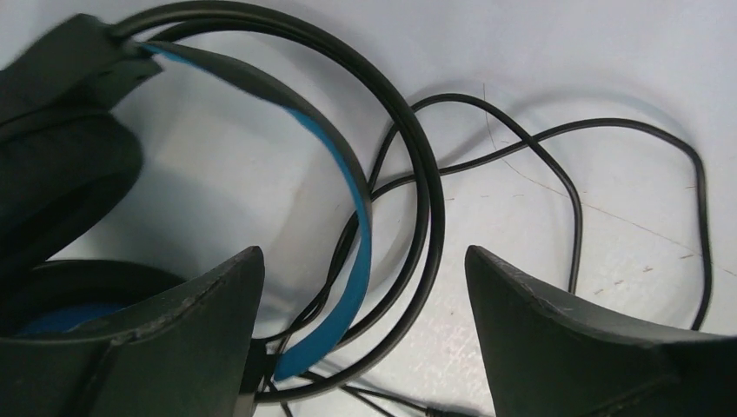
In the frame, are the jaws right or left of the small slim black headset seen at x=69, y=151? Answer: right
Going sideways, which direction moves the gripper toward the bulkier black headset seen at x=65, y=299: right or left? Answer: left
Image-space vertical direction of the small slim black headset seen at x=69, y=151 relative to the bulkier black headset seen at x=65, y=299: up or down? Answer: up
